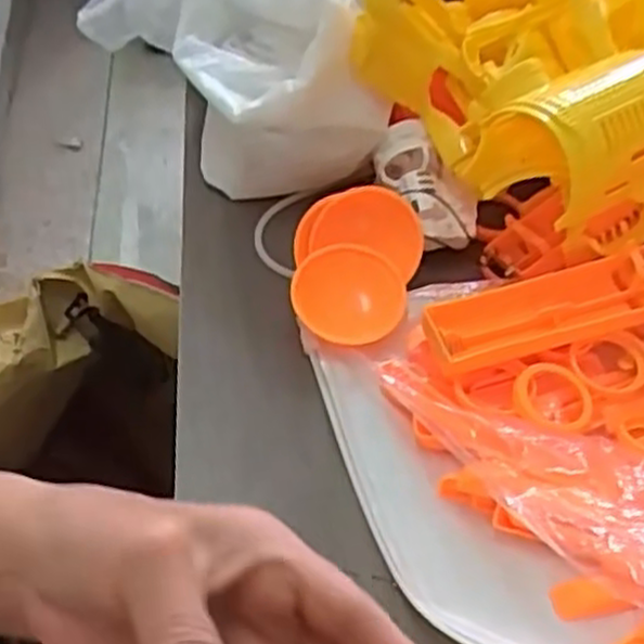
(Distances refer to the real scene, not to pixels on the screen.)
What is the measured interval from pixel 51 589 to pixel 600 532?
0.18m

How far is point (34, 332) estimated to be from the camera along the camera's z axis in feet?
1.96

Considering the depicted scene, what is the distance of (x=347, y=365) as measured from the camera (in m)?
0.40

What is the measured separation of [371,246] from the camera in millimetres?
424

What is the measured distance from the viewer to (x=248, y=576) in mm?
228

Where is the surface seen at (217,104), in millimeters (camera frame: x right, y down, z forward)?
(-59, -113, 459)

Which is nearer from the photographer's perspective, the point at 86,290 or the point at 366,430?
the point at 366,430

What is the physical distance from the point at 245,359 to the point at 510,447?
14.0 centimetres

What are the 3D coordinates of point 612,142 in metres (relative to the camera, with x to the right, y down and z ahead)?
(0.115, -0.069, 0.369)

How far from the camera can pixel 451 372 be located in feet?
1.23

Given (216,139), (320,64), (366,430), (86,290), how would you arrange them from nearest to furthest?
1. (366,430)
2. (320,64)
3. (216,139)
4. (86,290)

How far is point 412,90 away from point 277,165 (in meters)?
0.08

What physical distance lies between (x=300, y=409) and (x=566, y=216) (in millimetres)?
140

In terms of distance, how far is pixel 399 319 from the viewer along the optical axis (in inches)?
15.89

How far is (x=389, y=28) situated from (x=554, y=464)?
0.24 m

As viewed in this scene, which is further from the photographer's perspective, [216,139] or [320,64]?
[216,139]

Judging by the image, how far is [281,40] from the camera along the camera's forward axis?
494mm

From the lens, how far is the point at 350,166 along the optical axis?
47.0 centimetres

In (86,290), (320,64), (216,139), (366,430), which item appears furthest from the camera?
(86,290)

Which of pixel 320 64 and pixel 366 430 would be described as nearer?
pixel 366 430

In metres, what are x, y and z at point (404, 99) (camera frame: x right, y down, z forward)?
(0.040, -0.112, 0.461)

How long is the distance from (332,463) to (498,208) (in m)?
0.19

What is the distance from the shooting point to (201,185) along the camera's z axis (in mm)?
476
